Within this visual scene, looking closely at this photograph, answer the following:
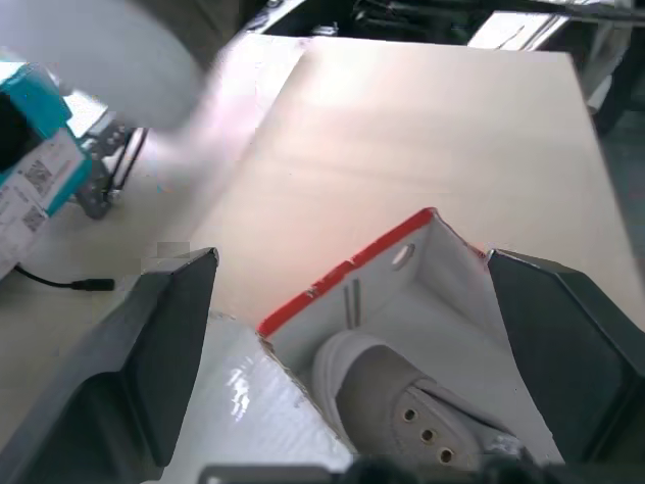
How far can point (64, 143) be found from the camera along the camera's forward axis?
11.67 inches

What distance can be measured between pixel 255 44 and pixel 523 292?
565 millimetres

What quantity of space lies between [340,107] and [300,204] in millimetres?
159

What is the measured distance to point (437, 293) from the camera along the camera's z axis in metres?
0.300

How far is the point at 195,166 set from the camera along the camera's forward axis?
42.3 centimetres

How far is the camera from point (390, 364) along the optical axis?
0.731 feet

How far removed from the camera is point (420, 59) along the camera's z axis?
0.537m

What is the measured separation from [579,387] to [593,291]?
1.8cm

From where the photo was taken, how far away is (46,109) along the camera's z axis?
275 mm

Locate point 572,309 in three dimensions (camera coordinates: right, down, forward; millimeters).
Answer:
(46, 13, 74)

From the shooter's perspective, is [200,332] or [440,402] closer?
[200,332]

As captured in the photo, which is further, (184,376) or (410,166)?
(410,166)

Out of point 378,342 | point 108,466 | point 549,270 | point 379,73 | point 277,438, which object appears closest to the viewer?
point 108,466

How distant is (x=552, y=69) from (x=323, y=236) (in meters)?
0.402

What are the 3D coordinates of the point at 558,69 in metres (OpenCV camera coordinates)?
(0.305, -0.223, 0.516)

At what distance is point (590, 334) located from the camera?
6.9 cm

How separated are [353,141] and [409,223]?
0.657ft

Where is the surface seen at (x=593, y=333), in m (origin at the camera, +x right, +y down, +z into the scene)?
(0.047, 0.016, 0.069)

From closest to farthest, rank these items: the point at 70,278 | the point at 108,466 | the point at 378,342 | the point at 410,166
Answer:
the point at 108,466
the point at 378,342
the point at 70,278
the point at 410,166

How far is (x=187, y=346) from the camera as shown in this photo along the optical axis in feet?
0.272

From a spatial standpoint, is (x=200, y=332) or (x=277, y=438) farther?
(x=277, y=438)

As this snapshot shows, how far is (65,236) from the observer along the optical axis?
1.209ft
